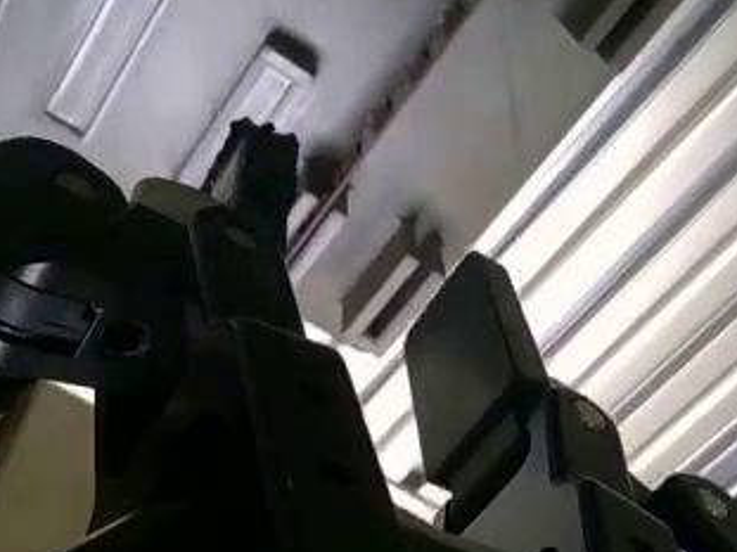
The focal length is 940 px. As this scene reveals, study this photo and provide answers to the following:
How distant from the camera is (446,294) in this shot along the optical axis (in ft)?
0.491

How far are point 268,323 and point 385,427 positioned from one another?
24.6 centimetres

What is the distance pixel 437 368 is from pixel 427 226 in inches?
6.06

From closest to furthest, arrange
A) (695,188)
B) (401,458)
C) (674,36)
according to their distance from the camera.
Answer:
1. (674,36)
2. (695,188)
3. (401,458)

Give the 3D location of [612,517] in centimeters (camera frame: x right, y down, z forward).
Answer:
(2.4, 2.4, 9.5)

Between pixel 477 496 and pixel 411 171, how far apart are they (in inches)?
6.92

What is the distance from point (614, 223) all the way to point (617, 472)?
0.677 ft

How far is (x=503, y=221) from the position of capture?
0.303 m

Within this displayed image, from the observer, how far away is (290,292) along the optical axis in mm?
110

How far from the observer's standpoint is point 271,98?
0.267 m

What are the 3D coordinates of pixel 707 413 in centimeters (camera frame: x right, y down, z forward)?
(12.2, 5.0, 34.2)

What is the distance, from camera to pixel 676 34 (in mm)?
276

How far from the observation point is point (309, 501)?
7.5 centimetres

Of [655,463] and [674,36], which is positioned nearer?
[674,36]

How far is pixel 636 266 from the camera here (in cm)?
31.3

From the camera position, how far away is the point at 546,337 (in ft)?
1.069

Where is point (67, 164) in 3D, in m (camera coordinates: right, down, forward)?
(-0.035, -0.013, 0.106)

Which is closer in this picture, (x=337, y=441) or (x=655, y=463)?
(x=337, y=441)

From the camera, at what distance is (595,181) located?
0.297 meters

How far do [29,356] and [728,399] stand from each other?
29.5cm

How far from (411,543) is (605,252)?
9.36 inches

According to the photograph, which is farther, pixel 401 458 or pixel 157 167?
pixel 401 458

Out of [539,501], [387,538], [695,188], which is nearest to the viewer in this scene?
[387,538]
